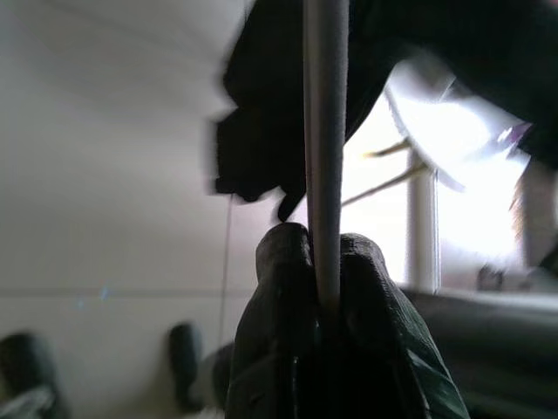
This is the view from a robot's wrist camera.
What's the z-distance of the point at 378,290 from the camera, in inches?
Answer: 2.6in
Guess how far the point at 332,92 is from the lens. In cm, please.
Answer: 6.1cm
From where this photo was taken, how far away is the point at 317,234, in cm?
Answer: 6.6cm
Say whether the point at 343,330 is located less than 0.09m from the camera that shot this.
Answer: Yes
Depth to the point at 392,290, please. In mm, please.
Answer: 67mm
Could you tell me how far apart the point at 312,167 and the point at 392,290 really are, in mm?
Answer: 28mm
